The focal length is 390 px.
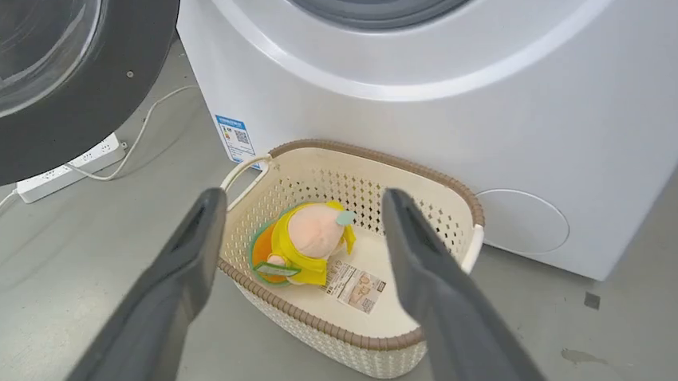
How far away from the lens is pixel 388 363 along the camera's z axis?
1.337 feet

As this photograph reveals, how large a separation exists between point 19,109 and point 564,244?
2.116ft

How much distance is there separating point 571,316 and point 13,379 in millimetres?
761

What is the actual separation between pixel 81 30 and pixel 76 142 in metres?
0.141

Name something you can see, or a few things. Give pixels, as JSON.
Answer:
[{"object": "power strip", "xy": [65, 174]}]

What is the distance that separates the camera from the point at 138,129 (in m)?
0.941

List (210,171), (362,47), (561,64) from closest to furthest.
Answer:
(561,64) → (362,47) → (210,171)

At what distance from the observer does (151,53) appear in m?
0.461

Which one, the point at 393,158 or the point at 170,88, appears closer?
the point at 393,158

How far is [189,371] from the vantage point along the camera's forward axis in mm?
502

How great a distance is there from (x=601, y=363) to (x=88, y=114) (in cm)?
67.0

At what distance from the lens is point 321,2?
0.444 meters

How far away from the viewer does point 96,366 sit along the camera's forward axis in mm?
62

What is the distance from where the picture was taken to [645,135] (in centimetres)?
35.9

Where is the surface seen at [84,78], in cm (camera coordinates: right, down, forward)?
(-29.9, -13.2, 42.4)

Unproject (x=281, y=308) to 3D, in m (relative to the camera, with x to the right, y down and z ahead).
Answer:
(-0.058, 0.117, 0.391)

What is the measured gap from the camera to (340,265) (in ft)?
1.887

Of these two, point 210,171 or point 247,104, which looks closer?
point 247,104
